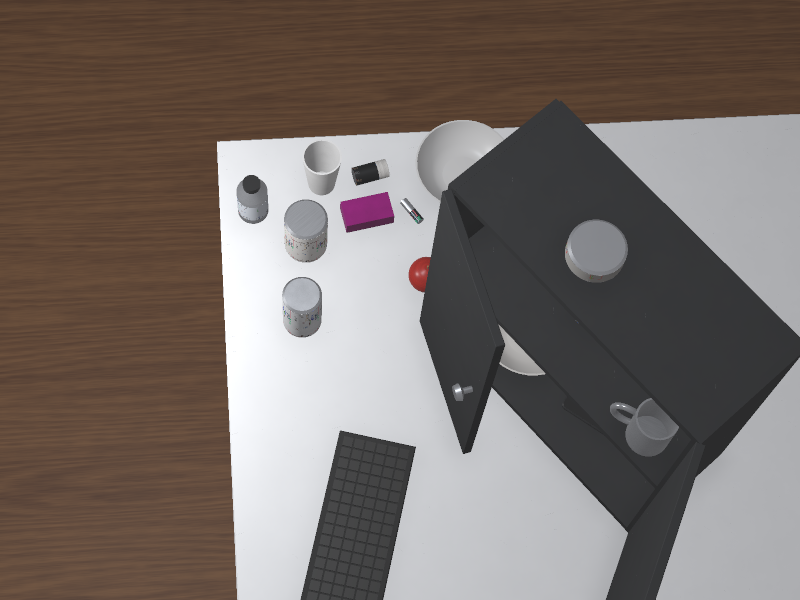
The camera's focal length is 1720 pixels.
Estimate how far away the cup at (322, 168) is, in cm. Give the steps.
Actual size ≈ 10.0 cm
Endpoints: (322, 139), (322, 194)
Size in the image = 194 - 139 = 55 px
Depth = focal length · actual size / size in the image = 1720 · 10.0 / 55 = 312.7 cm
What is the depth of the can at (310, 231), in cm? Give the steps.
Actual size ≈ 7.2 cm
Endpoints: (284, 231), (327, 231)
Size in the image = 327 - 284 = 43 px
Depth = focal length · actual size / size in the image = 1720 · 7.2 / 43 = 288.0 cm
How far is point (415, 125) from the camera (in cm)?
404.8
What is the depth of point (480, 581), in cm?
279.8
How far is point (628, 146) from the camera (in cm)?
309.8
